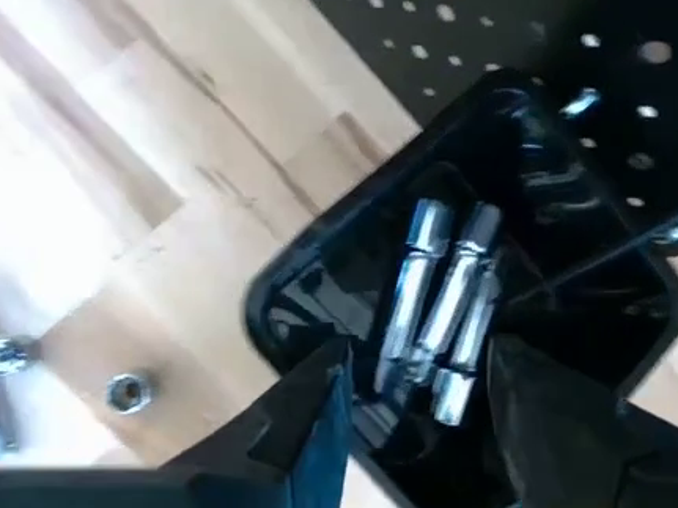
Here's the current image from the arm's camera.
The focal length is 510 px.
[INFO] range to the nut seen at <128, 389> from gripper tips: 14.5 cm
